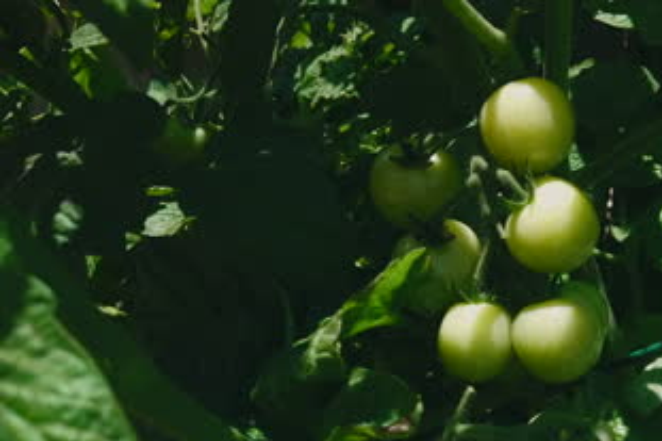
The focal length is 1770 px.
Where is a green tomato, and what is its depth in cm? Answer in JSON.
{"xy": [552, 229], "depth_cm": 52.4}
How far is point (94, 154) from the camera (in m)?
0.553
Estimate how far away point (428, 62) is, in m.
0.616
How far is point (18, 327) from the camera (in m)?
0.401
